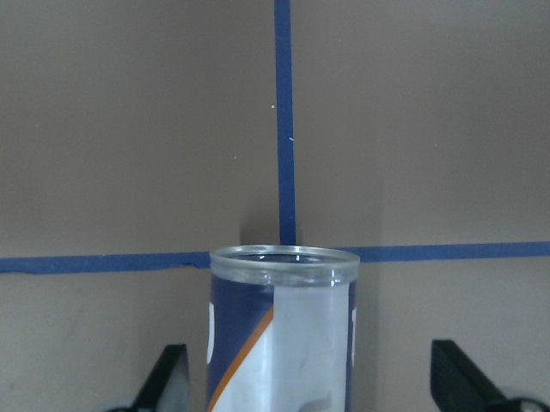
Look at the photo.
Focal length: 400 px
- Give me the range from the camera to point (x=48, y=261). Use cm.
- Its depth is about 22.9cm.
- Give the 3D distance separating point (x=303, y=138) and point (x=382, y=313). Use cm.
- Around 12.3cm.
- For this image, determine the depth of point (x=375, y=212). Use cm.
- Close to 25.7cm.
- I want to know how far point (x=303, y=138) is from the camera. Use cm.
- About 25.2cm.
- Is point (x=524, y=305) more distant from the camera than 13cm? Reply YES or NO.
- YES
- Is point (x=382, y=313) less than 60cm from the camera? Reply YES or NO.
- YES
